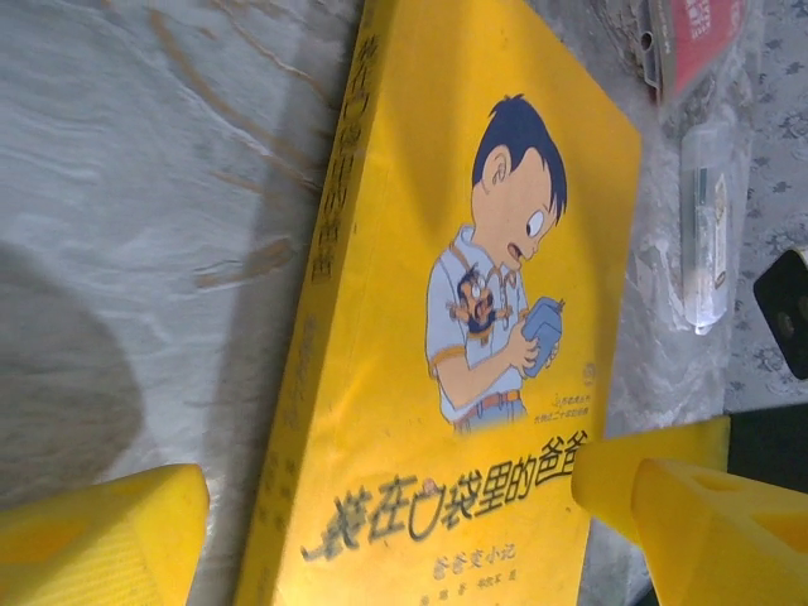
**Question:** So, is the cartoon boy at 481,356 within 50 mm of the straight line the gripper's pointing along? True or false?
**Answer:** True.

**Question:** Does the yellow book at 445,390 fall inside a 30 mm radius around the gripper's fingertips? True or false?
**Answer:** False.

**Question:** Moving 130 mm along the pointing direction, do the gripper's fingertips undershoot the cartoon boy at 481,356? True or false?
**Answer:** False.

